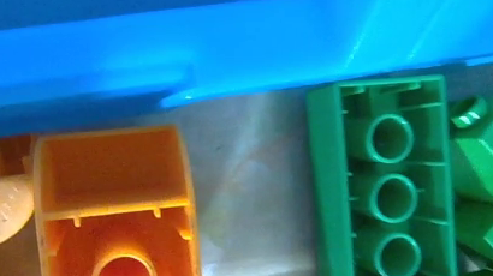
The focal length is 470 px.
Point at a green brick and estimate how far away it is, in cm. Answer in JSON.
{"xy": [379, 132], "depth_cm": 13.0}
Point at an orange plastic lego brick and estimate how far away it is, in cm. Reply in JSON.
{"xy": [114, 191], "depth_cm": 10.7}
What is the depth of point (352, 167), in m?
0.13
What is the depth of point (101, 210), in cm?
9.6
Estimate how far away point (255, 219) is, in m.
0.14
